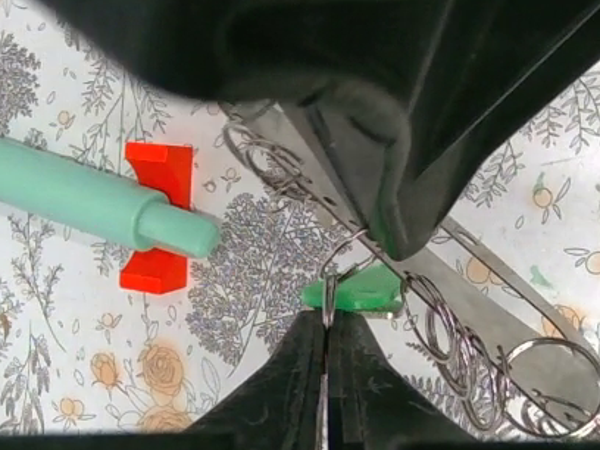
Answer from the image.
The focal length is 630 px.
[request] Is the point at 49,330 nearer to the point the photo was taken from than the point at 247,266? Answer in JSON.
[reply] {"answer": false}
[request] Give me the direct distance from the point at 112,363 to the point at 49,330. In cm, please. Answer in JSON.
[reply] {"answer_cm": 4.8}
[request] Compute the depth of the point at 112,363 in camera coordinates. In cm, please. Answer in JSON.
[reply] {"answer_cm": 36.8}
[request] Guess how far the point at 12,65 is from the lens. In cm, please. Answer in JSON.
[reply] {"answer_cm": 38.1}
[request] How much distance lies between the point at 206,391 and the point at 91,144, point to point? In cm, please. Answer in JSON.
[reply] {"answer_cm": 15.1}
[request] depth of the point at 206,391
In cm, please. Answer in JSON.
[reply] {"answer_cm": 34.5}
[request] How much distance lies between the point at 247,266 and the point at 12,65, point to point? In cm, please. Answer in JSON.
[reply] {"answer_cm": 18.7}
